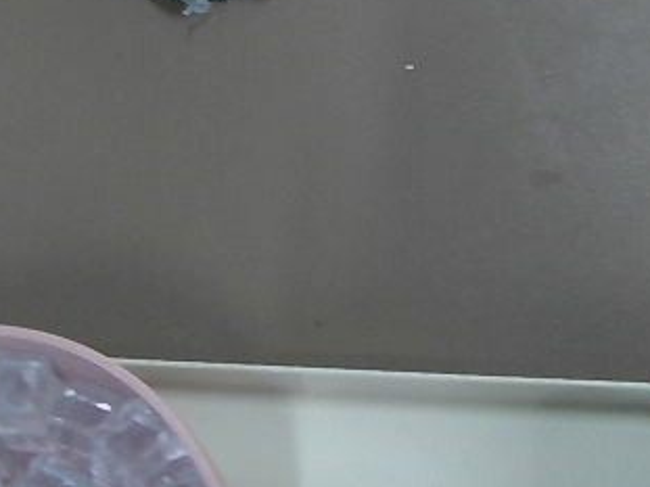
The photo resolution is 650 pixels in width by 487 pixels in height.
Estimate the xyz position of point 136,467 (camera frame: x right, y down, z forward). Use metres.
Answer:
(-0.061, 0.073, 0.327)

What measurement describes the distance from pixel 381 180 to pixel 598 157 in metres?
0.09

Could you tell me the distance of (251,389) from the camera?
403 millimetres

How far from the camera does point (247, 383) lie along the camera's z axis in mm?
404

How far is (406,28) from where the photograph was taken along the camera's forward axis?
44.2cm

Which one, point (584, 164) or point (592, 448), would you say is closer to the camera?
point (592, 448)

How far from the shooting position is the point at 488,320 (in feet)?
1.27

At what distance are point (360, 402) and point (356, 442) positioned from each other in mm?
16

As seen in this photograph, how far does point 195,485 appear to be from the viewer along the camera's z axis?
31.3 cm

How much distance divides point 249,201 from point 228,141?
0.03m

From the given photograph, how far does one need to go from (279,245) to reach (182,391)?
0.238 feet

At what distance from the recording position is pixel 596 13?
0.42 meters

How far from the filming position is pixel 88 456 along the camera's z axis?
0.34 meters

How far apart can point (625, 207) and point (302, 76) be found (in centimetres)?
16.0

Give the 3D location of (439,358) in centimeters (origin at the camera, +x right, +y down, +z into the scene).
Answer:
(4.6, 4.6, 38.8)

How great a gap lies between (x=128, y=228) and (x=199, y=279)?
0.04 meters

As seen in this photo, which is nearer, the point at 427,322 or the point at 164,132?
the point at 427,322

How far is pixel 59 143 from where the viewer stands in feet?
1.54

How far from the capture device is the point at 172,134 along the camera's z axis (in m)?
0.46

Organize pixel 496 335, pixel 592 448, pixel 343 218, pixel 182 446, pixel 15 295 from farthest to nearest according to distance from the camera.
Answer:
pixel 15 295 > pixel 343 218 > pixel 496 335 > pixel 592 448 > pixel 182 446

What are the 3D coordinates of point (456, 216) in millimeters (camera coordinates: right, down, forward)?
(56, -12, 406)

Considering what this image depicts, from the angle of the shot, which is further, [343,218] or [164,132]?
[164,132]

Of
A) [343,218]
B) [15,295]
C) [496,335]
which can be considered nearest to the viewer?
[496,335]
